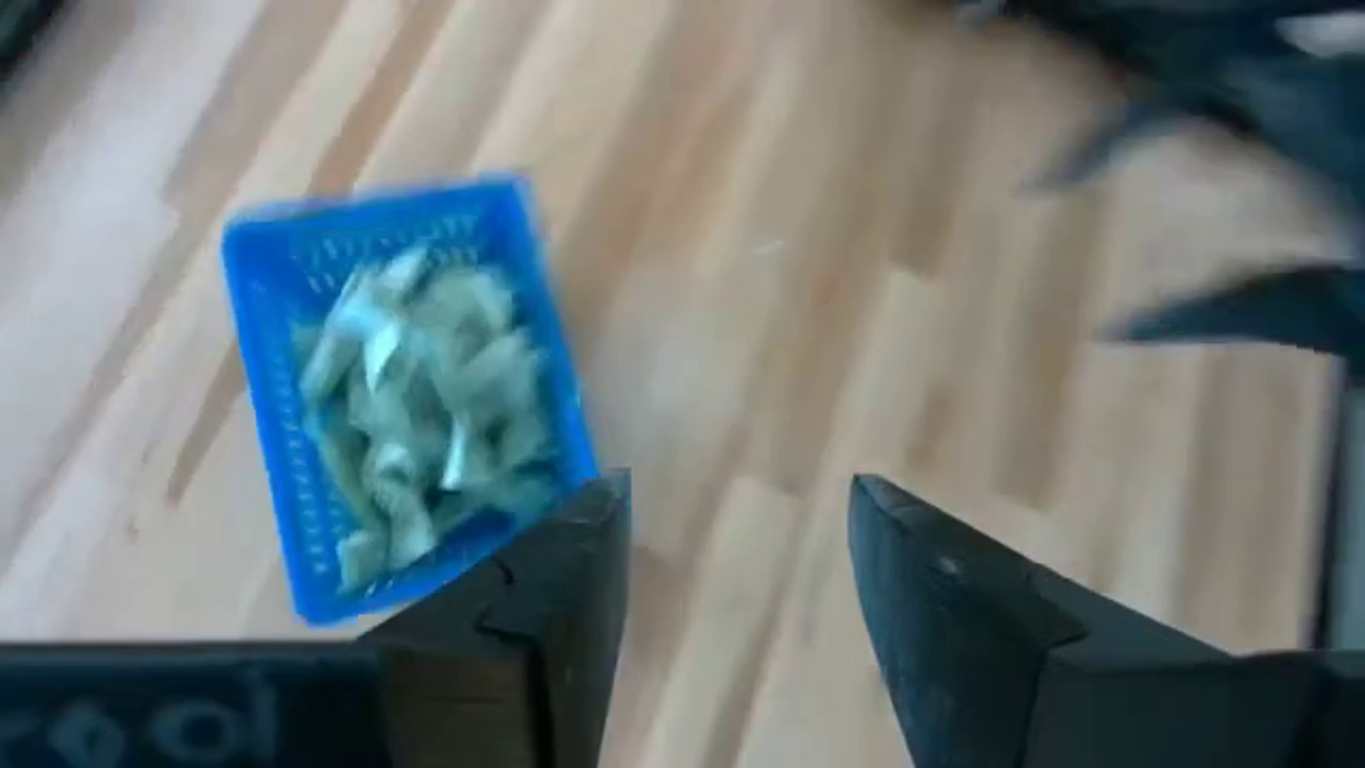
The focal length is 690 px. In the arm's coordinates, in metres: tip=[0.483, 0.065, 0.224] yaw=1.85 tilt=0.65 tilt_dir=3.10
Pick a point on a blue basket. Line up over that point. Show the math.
Blue basket: pixel (295, 246)
Spot straight below the gripper: (602, 551)
Gap right in the picture: about -0.122 m
Gap up in the picture: about 0.105 m
Picture right, in the arm's axes = (cos(yaw), sin(yaw)) = (cos(1.85), sin(1.85)) = (-0.276, 0.961)
Picture up, in the arm's axes = (-sin(yaw), cos(yaw)) = (-0.961, -0.276)
Move = gap right * picture right + gap up * picture up = -0.122 * (-0.276, 0.961) + 0.105 * (-0.961, -0.276) = (-0.067, -0.146) m
Target = tip + move = (0.483, 0.065) + (-0.067, -0.146) = (0.416, -0.081) m
Distance to move = sqrt((-0.067)^2 + (-0.146)^2) = 0.161 m
Lined up to begin with (within 0.02 m)? 0.161 >= 0.02, so no
